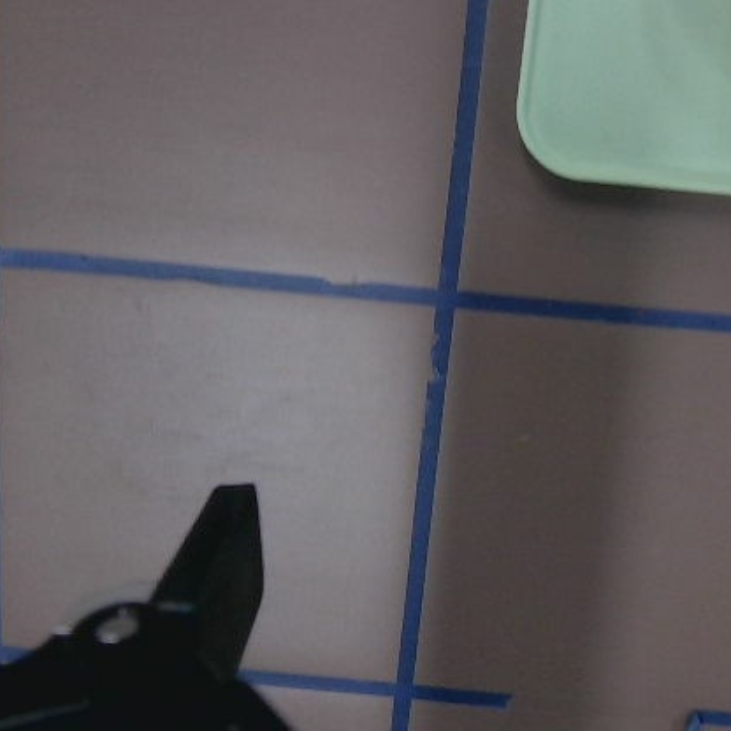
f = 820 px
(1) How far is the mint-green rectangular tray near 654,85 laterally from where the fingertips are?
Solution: right by 3.3 in
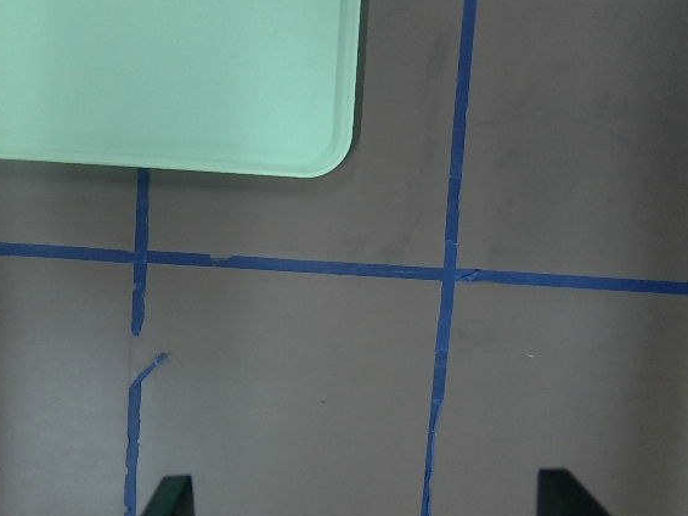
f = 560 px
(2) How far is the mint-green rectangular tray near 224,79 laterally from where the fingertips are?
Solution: left by 3.4 in
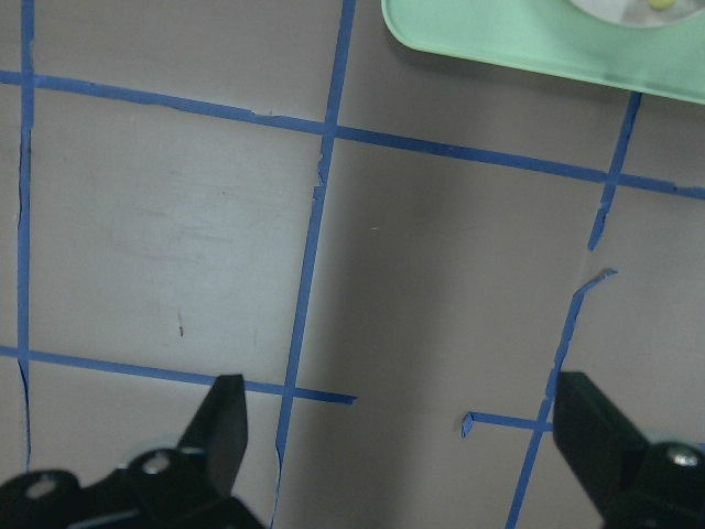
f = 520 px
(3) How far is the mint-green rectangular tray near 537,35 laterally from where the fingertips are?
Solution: right by 4.6 in
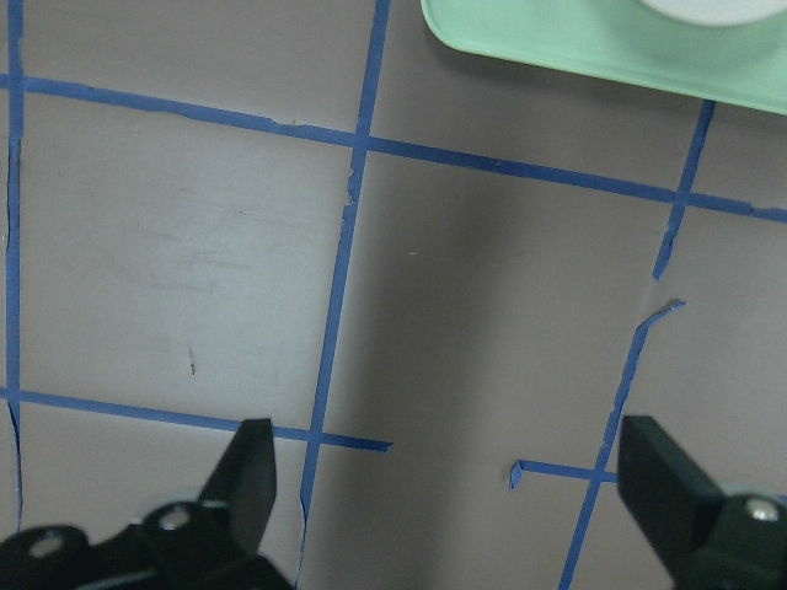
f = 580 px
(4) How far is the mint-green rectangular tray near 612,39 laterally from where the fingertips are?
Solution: right by 4.8 in
